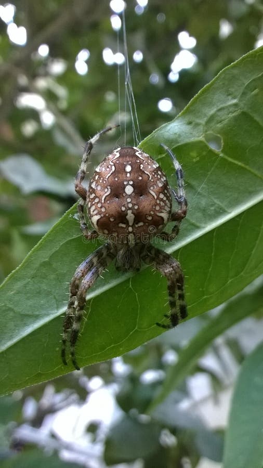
How wide is the spider near (126, 228) from the gripper's point of view?
Approximately 1.4 centimetres.
I'm curious how long the spider near (126, 228) is.
Approximately 3.3 centimetres.
